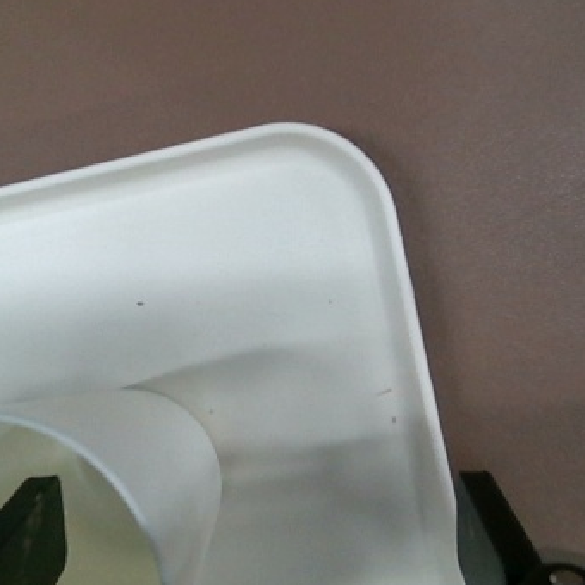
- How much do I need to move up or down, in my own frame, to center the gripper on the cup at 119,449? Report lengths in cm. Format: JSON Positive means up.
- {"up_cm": 1.6}
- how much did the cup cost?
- can't tell from a photo
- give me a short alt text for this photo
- pale cup on a white tray
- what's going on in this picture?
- a pale cup sits on a white tray with rounded corners on a brown surface, with dark gripper parts showing at the bottom edges.
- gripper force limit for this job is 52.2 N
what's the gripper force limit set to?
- the gripper force limit is 52.2 N.
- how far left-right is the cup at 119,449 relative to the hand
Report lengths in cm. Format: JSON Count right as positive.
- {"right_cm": -3.0}
